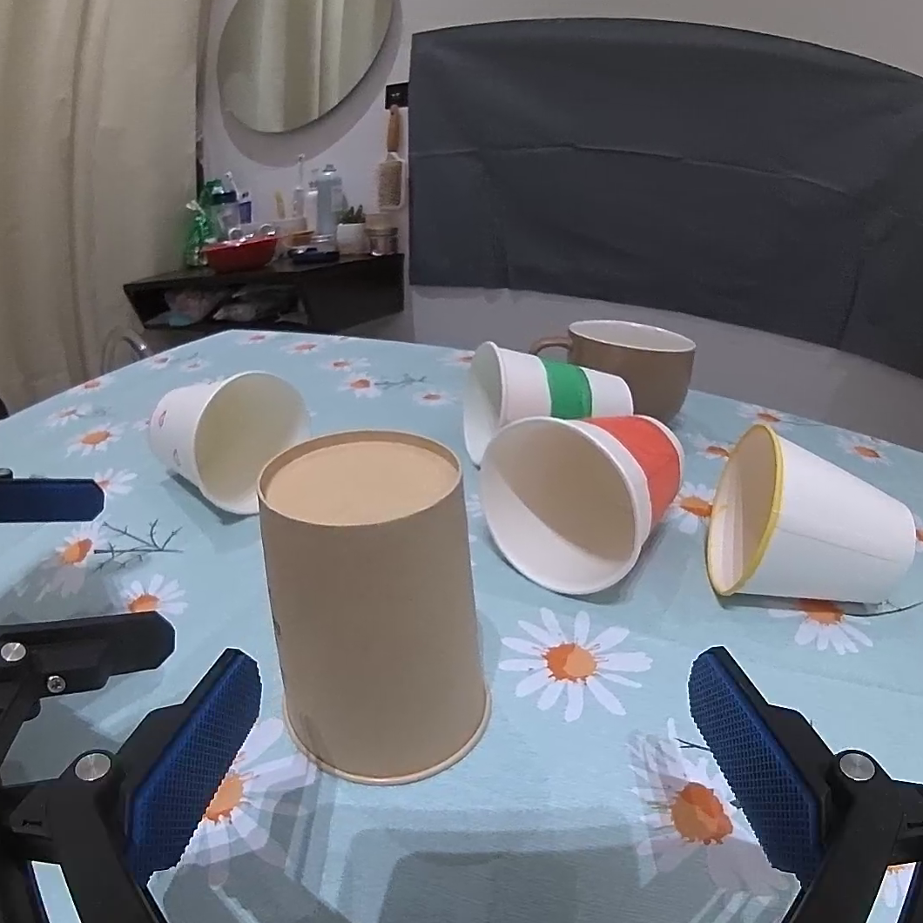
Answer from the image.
Prompt: To put the brown mug on the opposite side of the tan paper cup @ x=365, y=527 in the camera's view, should it be moved right or left?
Response: left

Prompt: If the arm reached for the image centre instead of the brown mug, which way would it need to shift to reach the brown mug, left or right?
Response: right

